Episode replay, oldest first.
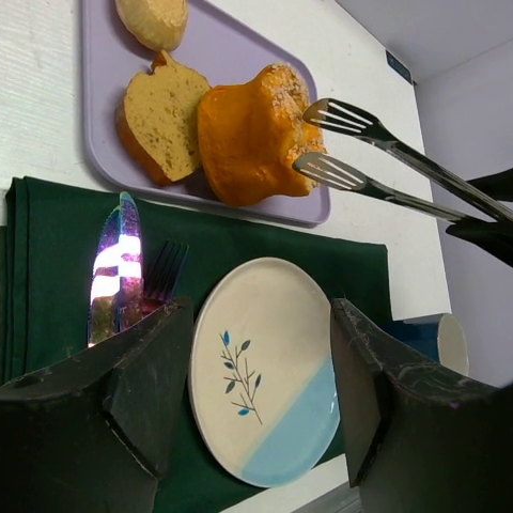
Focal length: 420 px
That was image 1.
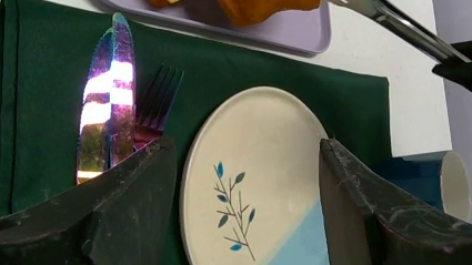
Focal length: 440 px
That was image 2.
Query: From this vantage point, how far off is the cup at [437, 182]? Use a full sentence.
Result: From the viewpoint of this photo, the cup at [437, 182] is 17.1 inches away.
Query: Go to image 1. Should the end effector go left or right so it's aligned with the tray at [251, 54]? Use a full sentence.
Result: To center on the tray at [251, 54], the arm must translate left.
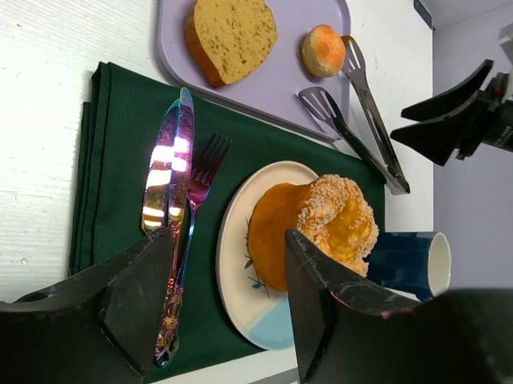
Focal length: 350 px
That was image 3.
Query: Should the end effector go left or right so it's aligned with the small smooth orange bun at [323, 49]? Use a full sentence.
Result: With respect to the fingers, the small smooth orange bun at [323, 49] is located on the right.
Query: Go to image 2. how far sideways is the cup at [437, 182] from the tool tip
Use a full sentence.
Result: Taken left-right from the claw, the cup at [437, 182] is located 7.1 inches to the right.
